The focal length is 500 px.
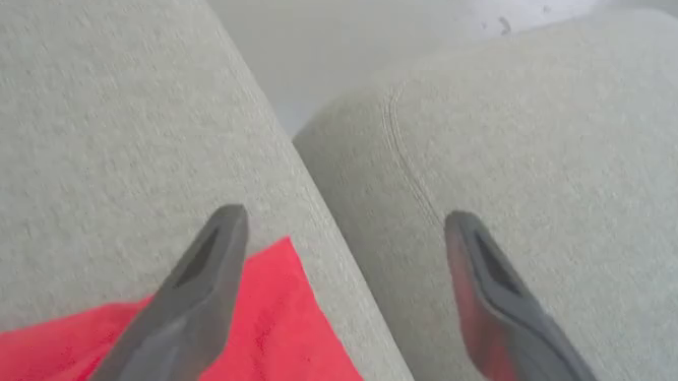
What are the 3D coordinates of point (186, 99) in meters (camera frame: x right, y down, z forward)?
(-0.082, -0.049, 0.269)

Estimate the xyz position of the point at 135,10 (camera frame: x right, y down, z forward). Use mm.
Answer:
(-117, -104, 282)

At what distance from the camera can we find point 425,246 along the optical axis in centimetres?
32.2

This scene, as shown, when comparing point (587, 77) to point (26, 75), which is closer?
point (26, 75)

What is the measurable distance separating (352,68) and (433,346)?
58.0 cm

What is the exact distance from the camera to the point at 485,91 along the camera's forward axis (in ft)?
1.239

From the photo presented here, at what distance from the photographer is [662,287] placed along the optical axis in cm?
33.2

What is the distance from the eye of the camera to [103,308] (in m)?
0.198

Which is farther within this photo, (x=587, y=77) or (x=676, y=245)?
(x=587, y=77)

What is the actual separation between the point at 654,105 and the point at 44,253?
454mm

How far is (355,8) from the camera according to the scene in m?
0.866

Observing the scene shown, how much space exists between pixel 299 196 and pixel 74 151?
0.375 feet

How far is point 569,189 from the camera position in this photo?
1.147 ft

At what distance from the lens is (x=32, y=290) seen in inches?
7.55

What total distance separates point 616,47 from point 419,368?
34.4cm

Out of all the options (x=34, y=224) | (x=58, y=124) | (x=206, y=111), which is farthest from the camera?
(x=206, y=111)

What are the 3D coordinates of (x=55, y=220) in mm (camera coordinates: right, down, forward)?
(-118, 13, 206)

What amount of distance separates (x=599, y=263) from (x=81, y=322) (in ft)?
0.977

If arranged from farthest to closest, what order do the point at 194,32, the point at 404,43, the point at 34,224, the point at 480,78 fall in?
1. the point at 404,43
2. the point at 480,78
3. the point at 194,32
4. the point at 34,224

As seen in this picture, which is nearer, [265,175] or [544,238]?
[265,175]

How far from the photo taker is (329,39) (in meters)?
0.807

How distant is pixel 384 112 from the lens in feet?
1.166

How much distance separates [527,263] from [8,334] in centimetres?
27.2
